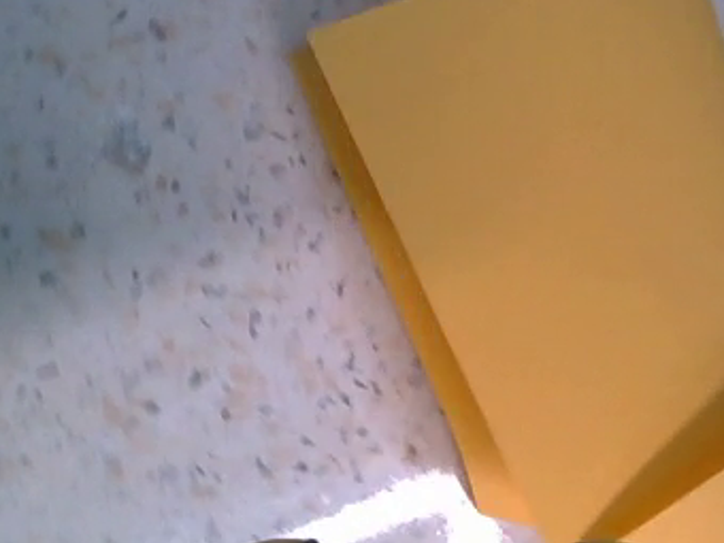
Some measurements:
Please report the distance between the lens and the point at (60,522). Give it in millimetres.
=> 142 mm
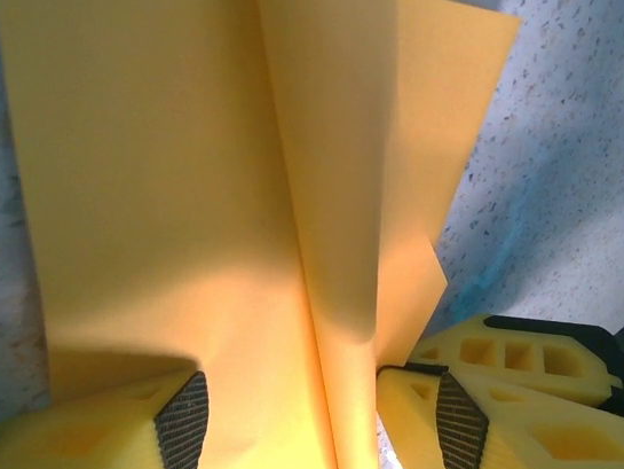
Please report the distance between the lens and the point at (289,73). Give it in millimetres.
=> 66 mm
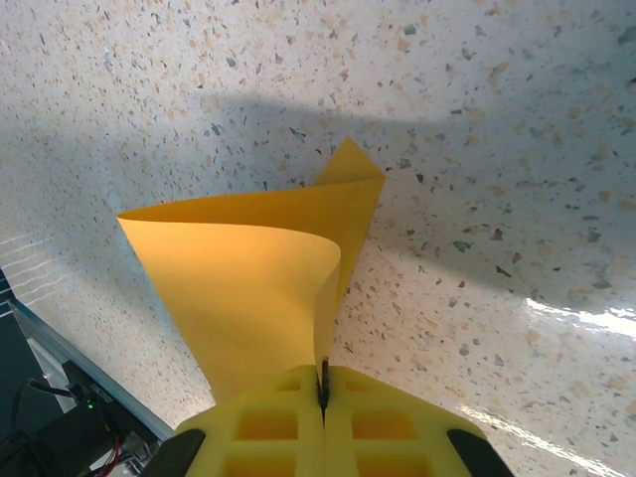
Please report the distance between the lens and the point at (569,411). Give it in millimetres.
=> 103 mm
